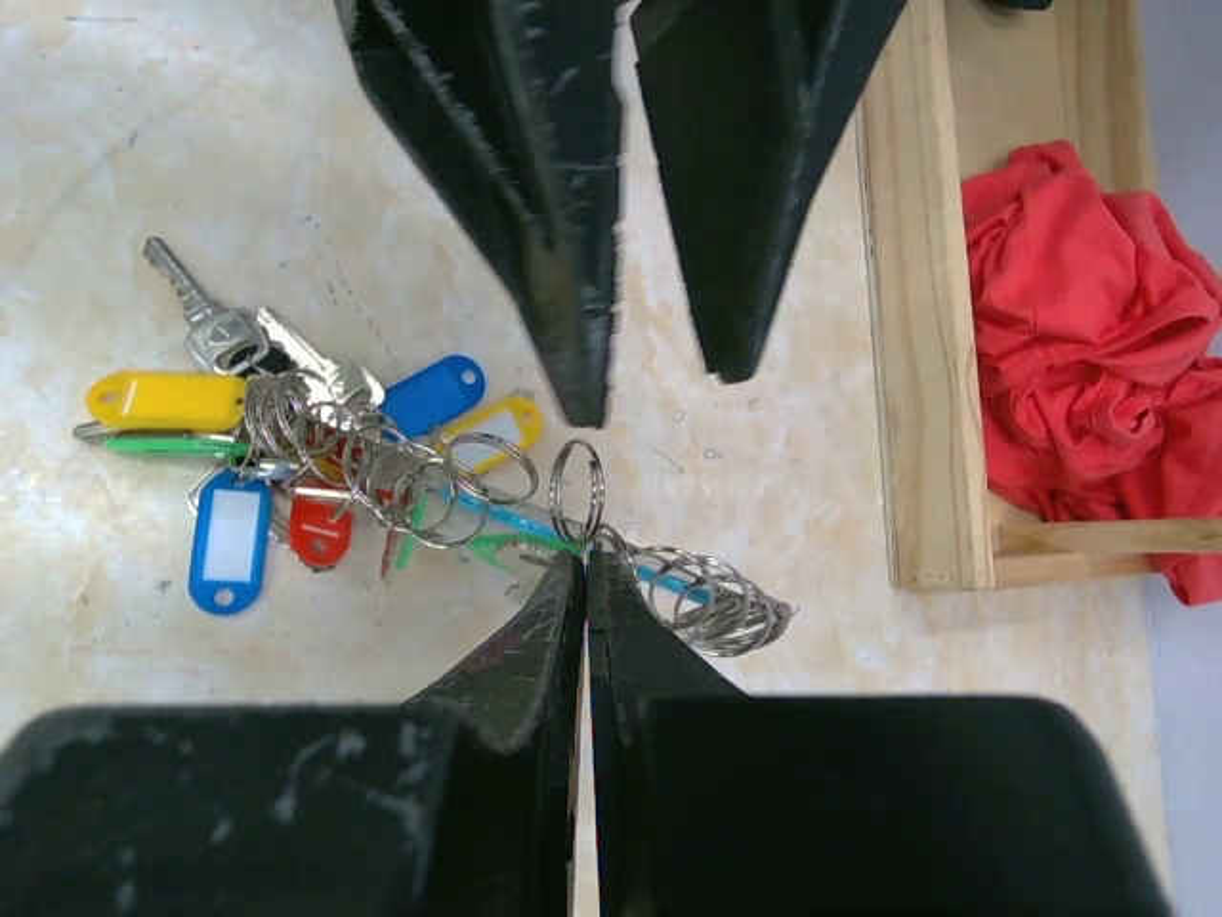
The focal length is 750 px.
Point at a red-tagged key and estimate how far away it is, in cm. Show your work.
Location: (319, 539)
Edges: (312, 566), (325, 502)
Size in pixels = √((325 - 312)² + (566 - 502)²) = 65 px
Physical size ≈ 2.3 cm
Depth = focal length · physical size / size in pixels = 750 · 2.3 / 65 = 26.5 cm
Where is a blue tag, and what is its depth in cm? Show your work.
Location: (434, 396)
Edges: (421, 372), (447, 421)
Size in pixels = √((447 - 421)² + (421 - 372)²) = 55 px
Physical size ≈ 2.1 cm
Depth = focal length · physical size / size in pixels = 750 · 2.1 / 55 = 28.6 cm
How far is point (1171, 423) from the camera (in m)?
0.434
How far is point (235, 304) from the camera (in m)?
0.262
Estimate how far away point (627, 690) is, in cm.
7.9
